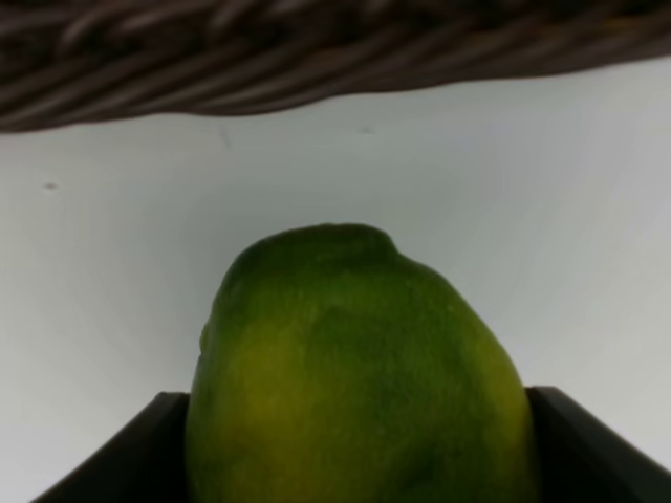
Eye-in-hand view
At what distance from the camera does the point at [90, 356] appear (cm)? about 16.5 centimetres
Judge whether the point at [416, 217] lies more than 8 centimetres away from the camera. Return a boolean. true
I need to know if the point at [275, 159] is closer than 10 centimetres to the camera. Return a boolean. false
camera to the point at [669, 59] distance pls
In cm, please. about 18.1 centimetres
Can you measure the point at [275, 159] to the point at [47, 442] (cm)? about 9.3 centimetres
